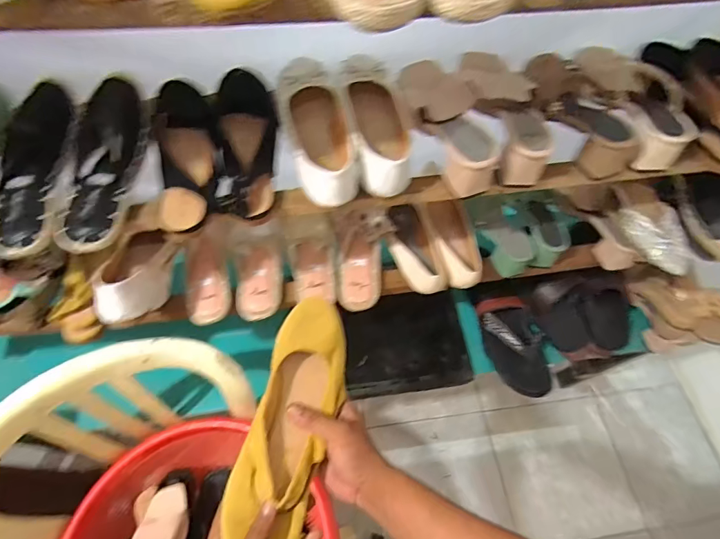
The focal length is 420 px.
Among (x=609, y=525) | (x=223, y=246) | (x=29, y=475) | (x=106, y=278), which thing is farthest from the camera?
(x=609, y=525)

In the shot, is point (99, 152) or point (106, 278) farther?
point (106, 278)

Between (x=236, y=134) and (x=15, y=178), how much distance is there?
260 millimetres

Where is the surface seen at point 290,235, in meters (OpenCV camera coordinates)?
(-0.119, -0.058, 0.712)

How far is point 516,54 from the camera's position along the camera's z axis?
778 millimetres

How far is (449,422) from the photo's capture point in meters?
1.384

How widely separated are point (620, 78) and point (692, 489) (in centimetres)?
136.3

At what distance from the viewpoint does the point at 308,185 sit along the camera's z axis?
19.61 inches

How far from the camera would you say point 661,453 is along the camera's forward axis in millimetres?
1375

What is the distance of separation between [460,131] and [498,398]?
3.737 feet

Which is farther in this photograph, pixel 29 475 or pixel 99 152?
pixel 29 475

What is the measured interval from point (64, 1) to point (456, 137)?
1.322ft

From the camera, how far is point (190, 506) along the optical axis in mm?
761

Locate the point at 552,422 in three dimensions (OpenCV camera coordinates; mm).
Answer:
(637, 506, 1398)

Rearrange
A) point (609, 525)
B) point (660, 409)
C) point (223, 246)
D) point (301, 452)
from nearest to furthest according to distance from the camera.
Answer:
point (301, 452)
point (223, 246)
point (609, 525)
point (660, 409)

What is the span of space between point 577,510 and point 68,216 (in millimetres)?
1488

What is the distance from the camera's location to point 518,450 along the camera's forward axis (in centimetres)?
135.3

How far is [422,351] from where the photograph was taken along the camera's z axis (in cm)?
92.9

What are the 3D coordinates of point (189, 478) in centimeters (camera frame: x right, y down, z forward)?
(-32.6, 39.8, 79.6)

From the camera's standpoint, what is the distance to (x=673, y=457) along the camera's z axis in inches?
53.67

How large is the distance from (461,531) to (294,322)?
0.272 meters

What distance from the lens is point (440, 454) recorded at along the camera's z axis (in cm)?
133.4

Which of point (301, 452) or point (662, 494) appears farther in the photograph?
point (662, 494)
